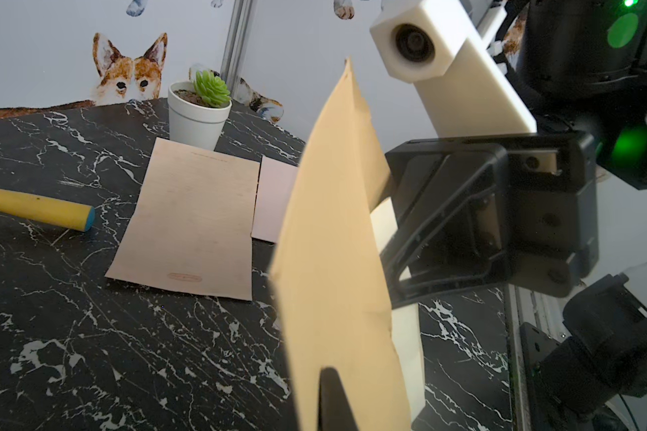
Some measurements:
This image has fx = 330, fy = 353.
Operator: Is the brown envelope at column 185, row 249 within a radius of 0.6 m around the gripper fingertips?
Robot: Yes.
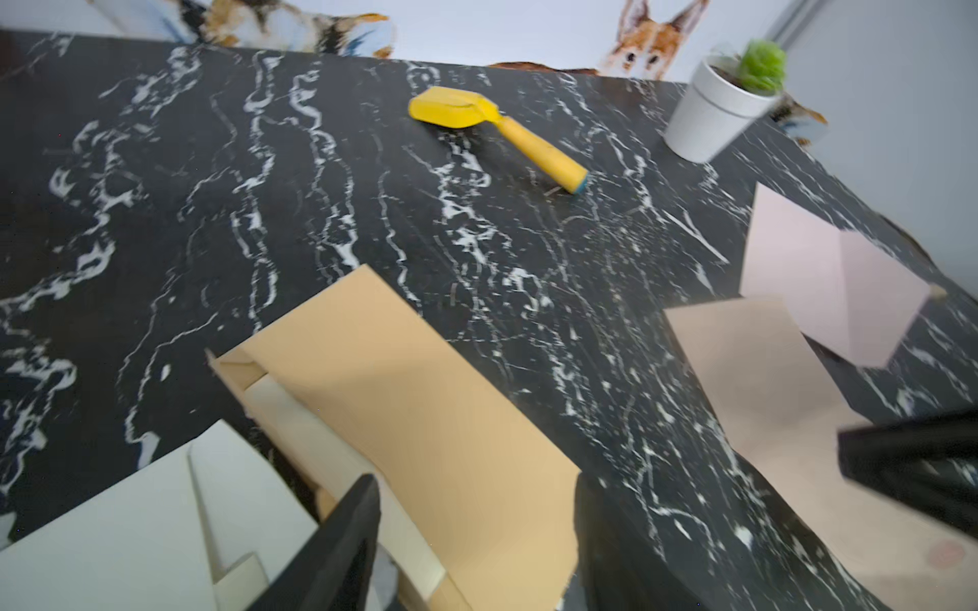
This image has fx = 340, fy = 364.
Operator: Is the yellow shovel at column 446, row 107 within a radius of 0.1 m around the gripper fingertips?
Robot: No.
